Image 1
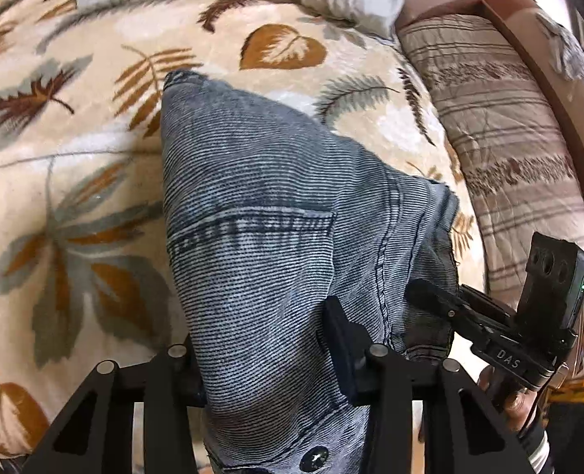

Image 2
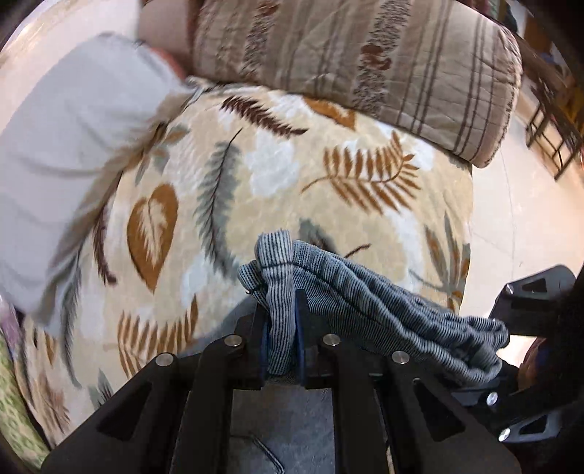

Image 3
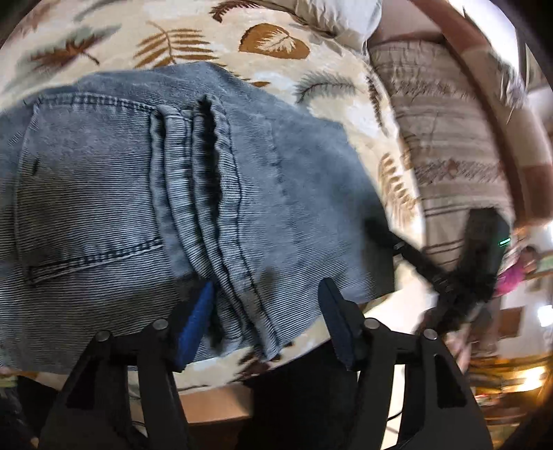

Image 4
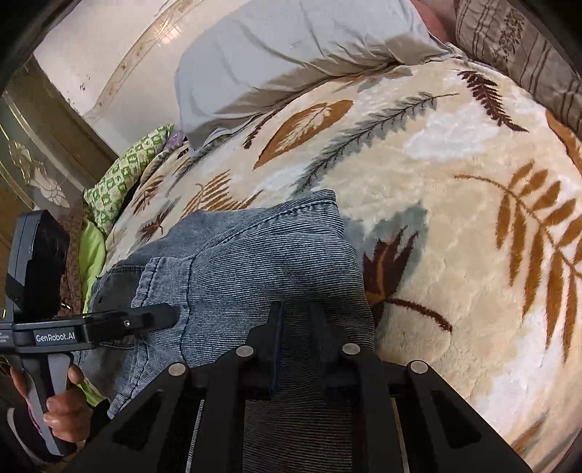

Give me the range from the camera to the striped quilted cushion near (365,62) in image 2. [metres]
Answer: 0.273m
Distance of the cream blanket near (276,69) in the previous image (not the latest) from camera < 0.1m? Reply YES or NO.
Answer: NO
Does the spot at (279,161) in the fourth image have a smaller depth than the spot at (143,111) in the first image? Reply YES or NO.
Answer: NO
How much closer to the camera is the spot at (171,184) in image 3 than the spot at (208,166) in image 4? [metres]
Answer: 0.260m
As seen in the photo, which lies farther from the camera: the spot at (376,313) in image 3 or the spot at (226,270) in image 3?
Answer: the spot at (376,313) in image 3
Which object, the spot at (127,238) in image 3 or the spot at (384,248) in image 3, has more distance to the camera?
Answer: the spot at (384,248) in image 3
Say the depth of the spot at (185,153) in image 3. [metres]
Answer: 0.126m
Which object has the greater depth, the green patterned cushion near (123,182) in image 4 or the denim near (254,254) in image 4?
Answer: the green patterned cushion
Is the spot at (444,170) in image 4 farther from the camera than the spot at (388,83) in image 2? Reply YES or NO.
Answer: NO
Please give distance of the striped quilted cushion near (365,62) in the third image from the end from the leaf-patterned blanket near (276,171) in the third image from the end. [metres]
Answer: 0.256m
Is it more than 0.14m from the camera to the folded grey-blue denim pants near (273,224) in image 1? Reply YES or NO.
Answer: NO
